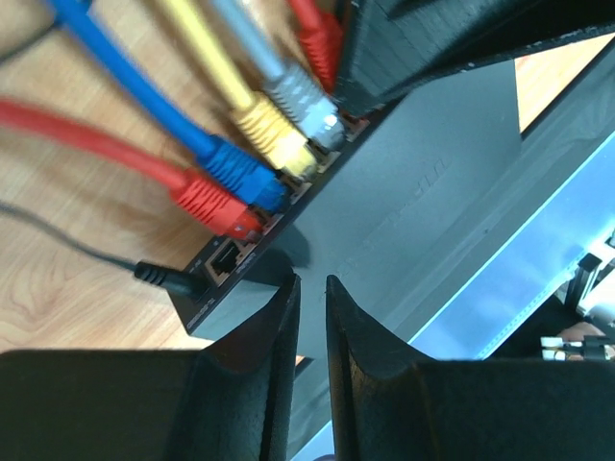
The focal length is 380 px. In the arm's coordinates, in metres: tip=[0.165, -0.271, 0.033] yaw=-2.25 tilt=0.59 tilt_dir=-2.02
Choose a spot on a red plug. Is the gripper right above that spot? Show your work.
Red plug: pixel (321, 34)
Going straight down, the gripper lands at: (306, 279)
Error right in the picture ≈ 0.014 m
Error up in the picture ≈ 0.086 m
Picture right, in the arm's axes = (cos(yaw), sin(yaw)) = (cos(-2.25), sin(-2.25)) = (-0.628, -0.778)
Picture up, in the arm's axes = (-sin(yaw), cos(yaw)) = (0.778, -0.628)
Move = error right × picture right + error up × picture up = 0.014 × (-0.628, -0.778) + 0.086 × (0.778, -0.628) = (0.058, -0.065) m
Target = tip + move = (0.165, -0.271) + (0.058, -0.065) = (0.223, -0.336) m
Distance to move = √(0.058² + (-0.065)²) = 0.087 m
Lined up (within 0.02 m)? 0.087 ≥ 0.02, so no
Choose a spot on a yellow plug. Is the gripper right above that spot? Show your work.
Yellow plug: pixel (270, 132)
Going straight down, the gripper lands at: (306, 279)
Error right in the picture ≈ -0.006 m
Error up in the picture ≈ 0.061 m
Picture right, in the arm's axes = (cos(yaw), sin(yaw)) = (cos(-2.25), sin(-2.25)) = (-0.628, -0.778)
Picture up, in the arm's axes = (-sin(yaw), cos(yaw)) = (0.778, -0.628)
Move = error right × picture right + error up × picture up = -0.006 × (-0.628, -0.778) + 0.061 × (0.778, -0.628) = (0.051, -0.034) m
Target = tip + move = (0.165, -0.271) + (0.051, -0.034) = (0.216, -0.305) m
Distance to move = √(0.051² + (-0.034)²) = 0.061 m
Lined up (within 0.02 m)? 0.061 ≥ 0.02, so no
